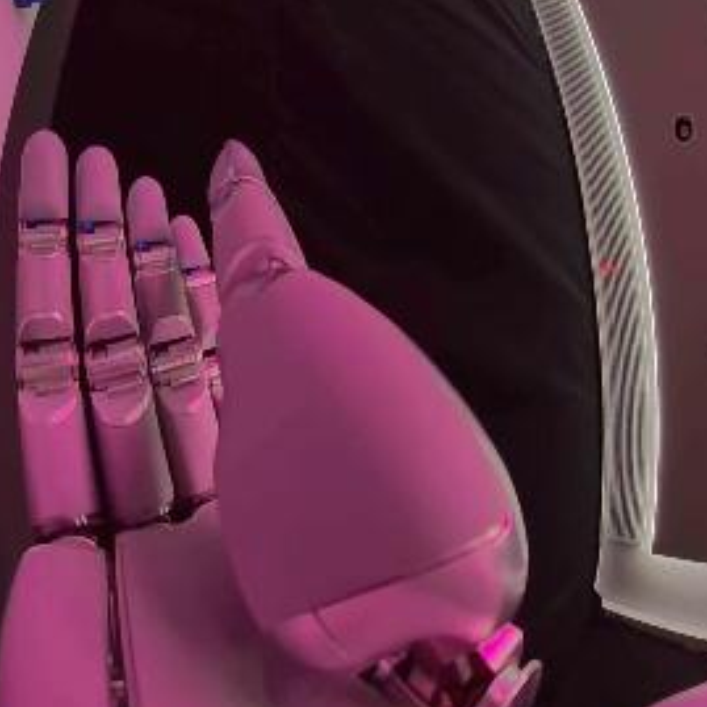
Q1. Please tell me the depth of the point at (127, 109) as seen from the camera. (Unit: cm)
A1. Looks like 52.4 centimetres.

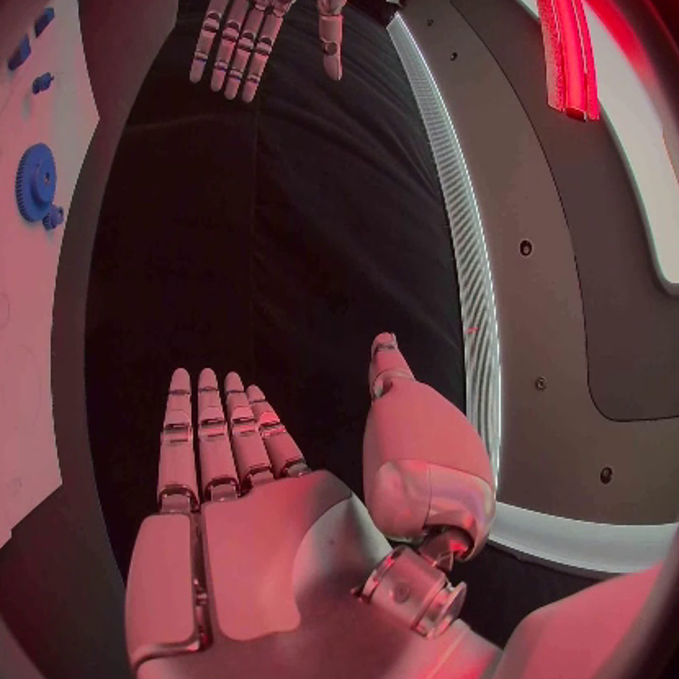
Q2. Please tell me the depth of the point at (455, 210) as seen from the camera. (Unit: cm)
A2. Looks like 151.3 centimetres.

